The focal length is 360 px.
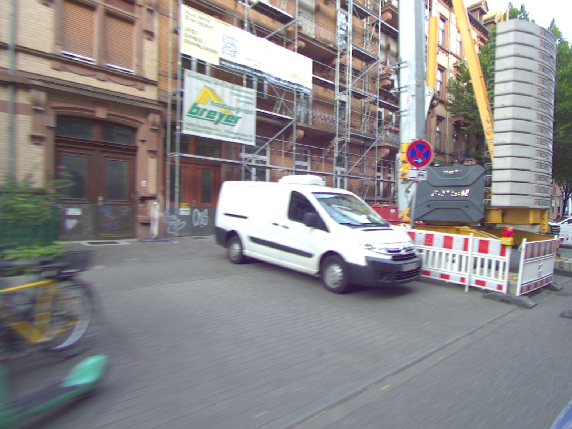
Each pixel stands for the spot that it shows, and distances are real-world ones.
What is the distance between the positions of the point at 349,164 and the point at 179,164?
933 cm

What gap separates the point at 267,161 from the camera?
15.6 m

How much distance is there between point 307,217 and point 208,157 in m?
7.01

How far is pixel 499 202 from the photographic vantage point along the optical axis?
8.06 m

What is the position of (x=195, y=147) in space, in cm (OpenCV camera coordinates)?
(-333, -240, 1351)

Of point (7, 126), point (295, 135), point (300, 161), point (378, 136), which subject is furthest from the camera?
point (378, 136)

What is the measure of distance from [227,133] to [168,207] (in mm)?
3186

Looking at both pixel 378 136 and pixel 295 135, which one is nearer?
pixel 295 135

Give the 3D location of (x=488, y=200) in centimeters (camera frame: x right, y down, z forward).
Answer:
(521, -33, 915)

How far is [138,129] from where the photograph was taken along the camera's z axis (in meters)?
12.0

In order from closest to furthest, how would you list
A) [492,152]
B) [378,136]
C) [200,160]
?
[492,152], [200,160], [378,136]

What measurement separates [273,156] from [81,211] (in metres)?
7.53

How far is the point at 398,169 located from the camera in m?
10.6

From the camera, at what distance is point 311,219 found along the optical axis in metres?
6.57

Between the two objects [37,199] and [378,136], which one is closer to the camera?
[37,199]

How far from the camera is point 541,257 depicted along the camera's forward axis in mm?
6719

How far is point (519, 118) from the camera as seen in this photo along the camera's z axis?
25.7ft

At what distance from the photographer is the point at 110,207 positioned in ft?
38.2

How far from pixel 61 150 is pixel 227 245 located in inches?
234

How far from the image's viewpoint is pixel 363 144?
19.4 m

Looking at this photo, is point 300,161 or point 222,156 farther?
point 300,161

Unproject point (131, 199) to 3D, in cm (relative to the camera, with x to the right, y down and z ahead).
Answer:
(-504, -48, 1206)

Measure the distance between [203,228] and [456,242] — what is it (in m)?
9.39
